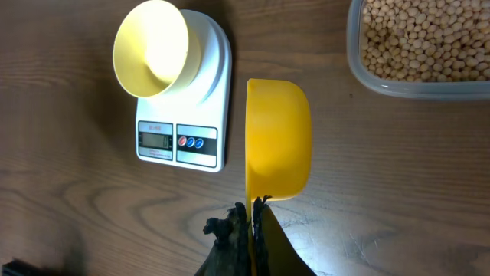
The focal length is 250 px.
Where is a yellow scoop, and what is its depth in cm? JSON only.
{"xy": [278, 118], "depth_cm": 10.0}
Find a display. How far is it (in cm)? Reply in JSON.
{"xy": [154, 140], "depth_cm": 37.5}
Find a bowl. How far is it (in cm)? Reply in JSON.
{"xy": [468, 90], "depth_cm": 19.2}
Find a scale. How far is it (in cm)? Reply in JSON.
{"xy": [181, 116], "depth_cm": 35.1}
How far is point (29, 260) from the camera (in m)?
0.520
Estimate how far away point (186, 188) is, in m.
0.373
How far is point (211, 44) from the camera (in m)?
0.317
